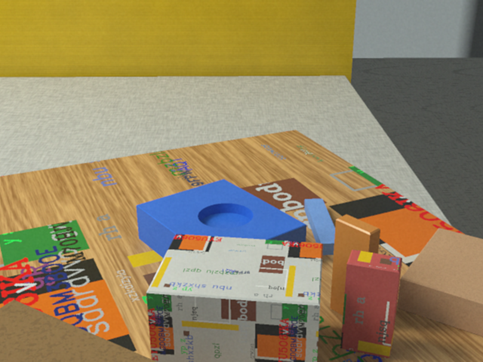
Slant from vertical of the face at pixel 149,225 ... 0°
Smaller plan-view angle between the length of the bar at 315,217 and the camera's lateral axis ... 86°
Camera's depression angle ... 24°
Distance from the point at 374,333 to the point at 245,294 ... 84 millimetres
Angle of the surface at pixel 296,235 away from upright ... 0°
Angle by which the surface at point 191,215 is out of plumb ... 90°
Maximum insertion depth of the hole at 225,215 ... 8 millimetres
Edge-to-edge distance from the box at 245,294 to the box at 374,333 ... 13 millimetres
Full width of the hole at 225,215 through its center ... 39 millimetres
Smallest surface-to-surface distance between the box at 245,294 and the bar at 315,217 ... 81 millimetres
